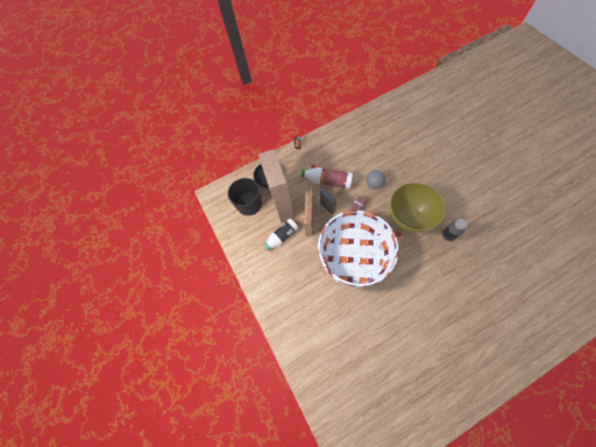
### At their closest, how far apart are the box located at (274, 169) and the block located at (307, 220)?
4.4 cm

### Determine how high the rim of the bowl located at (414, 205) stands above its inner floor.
8.1 cm

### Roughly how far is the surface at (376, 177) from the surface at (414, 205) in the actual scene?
16.5 cm

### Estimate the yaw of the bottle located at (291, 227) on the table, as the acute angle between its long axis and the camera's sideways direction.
42°

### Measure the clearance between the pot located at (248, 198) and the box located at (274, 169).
3.3 cm

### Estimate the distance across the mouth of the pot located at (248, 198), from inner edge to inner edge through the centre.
10.0 cm

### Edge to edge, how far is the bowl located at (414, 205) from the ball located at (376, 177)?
5.9 cm

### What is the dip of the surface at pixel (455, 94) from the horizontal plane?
0°

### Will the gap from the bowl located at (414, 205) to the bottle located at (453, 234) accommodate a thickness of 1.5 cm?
Yes

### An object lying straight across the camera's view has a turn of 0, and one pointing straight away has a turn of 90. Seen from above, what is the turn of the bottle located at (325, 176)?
14°

